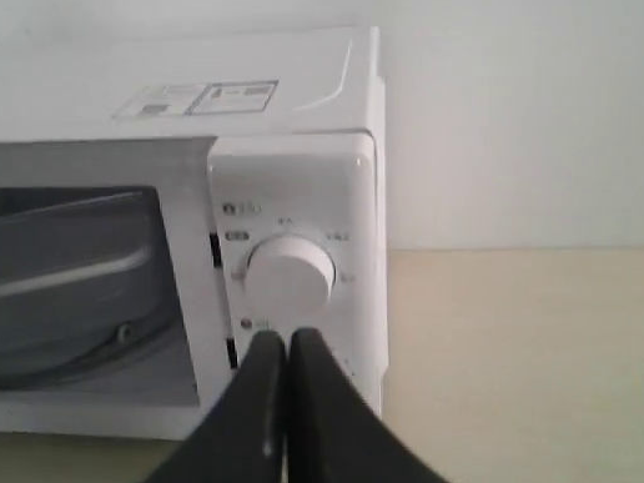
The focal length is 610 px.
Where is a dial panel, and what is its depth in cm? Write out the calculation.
Position in the image: (290, 271)
Edges: (245, 287), (332, 263)
Size in the image = sqrt((332 - 245)^2 + (287 - 263)^2) = 90 px
Physical size: about 4.6 cm
Distance = focal length * physical size / size in the image = 610 * 4.6 / 90 = 31.2 cm
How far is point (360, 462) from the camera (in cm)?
7.3
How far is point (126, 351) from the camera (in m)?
0.478
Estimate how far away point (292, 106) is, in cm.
34.5
